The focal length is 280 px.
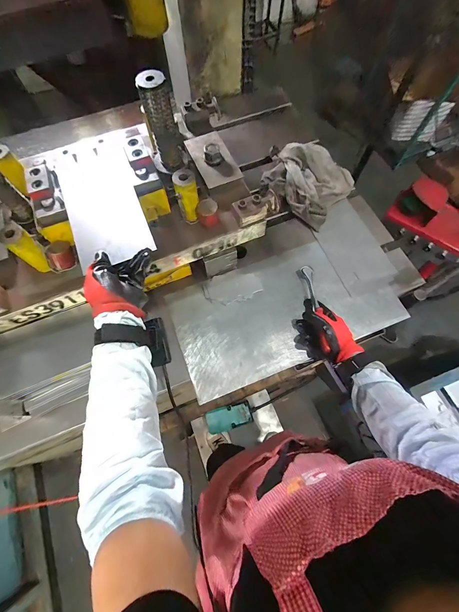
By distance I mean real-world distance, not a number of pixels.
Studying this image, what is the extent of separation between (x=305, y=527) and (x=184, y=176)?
0.51 meters

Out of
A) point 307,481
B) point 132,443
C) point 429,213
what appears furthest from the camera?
point 429,213

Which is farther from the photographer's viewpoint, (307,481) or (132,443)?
(307,481)

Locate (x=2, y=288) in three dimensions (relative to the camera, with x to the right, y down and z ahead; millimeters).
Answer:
(-417, -33, 511)

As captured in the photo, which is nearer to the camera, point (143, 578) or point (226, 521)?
point (143, 578)

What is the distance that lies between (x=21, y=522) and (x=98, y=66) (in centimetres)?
250.5

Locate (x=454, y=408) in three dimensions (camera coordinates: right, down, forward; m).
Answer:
(0.957, 0.434, 1.181)

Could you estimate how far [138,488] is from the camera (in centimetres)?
26.7

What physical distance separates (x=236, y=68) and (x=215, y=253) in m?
0.68

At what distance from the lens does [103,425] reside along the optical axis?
0.30 m

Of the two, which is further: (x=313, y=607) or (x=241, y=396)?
(x=241, y=396)

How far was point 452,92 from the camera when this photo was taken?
1907mm

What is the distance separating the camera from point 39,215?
0.48m

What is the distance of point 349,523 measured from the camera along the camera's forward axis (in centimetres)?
21.5

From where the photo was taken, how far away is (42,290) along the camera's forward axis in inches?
20.16

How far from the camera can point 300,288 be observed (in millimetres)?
652

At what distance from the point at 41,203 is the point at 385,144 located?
2.58 metres

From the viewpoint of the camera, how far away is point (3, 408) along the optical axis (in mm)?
511

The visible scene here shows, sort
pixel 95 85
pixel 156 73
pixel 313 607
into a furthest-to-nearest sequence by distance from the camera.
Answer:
pixel 95 85 > pixel 156 73 > pixel 313 607

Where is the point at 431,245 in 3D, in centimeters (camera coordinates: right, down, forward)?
(76.1, -22.7, 104.6)

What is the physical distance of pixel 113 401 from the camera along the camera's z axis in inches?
12.43

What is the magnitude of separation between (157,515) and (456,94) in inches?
112.91

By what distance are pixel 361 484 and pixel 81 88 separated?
2.48 metres
